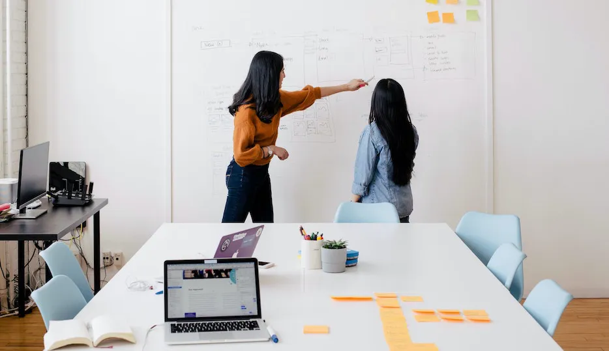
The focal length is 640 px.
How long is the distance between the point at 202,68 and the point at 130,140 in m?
0.73

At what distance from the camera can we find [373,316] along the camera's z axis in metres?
2.07

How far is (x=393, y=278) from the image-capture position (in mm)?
2465

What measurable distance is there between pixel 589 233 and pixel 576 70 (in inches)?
45.3

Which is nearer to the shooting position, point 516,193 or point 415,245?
point 415,245

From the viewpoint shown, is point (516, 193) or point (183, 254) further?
point (516, 193)

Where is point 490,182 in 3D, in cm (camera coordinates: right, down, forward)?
(130, 5, 443)

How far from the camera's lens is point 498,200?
176 inches

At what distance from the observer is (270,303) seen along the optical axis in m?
2.20

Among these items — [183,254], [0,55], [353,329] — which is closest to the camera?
[353,329]

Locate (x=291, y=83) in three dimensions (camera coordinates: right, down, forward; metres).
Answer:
(-0.09, -0.64, 4.41)

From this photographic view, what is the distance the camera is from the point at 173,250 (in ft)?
9.30

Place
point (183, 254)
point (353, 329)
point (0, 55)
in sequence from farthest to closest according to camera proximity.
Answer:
point (0, 55)
point (183, 254)
point (353, 329)

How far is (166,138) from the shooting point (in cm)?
446

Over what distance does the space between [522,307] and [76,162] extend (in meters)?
3.35

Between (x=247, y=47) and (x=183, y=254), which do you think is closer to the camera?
(x=183, y=254)

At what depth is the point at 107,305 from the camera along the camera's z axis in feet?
7.11

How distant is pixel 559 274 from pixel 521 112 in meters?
1.18

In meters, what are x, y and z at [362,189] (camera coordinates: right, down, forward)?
(0.35, 0.08, 3.76)

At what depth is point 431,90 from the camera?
441 cm

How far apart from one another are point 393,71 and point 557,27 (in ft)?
3.82

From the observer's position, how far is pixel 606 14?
437cm

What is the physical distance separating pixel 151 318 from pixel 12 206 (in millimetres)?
2046
